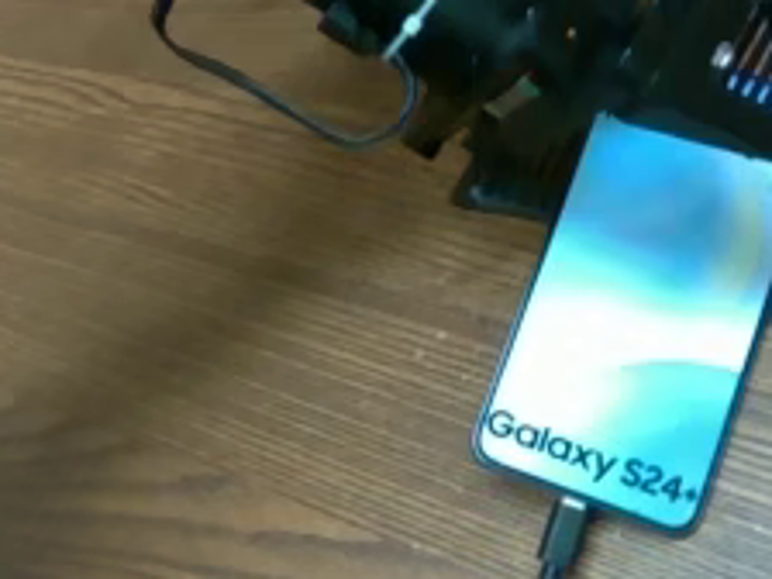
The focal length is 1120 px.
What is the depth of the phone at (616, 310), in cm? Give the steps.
Actual size ≈ 7.2 cm
Edge pixels: (533, 283), (752, 356)
Size in the image = √((752 - 533)² + (356 - 283)²) = 231 px
Depth = focal length · actual size / size in the image = 1120 · 7.2 / 231 = 34.9 cm
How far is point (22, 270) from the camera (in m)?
0.529
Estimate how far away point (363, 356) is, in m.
0.433
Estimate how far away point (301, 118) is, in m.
0.477
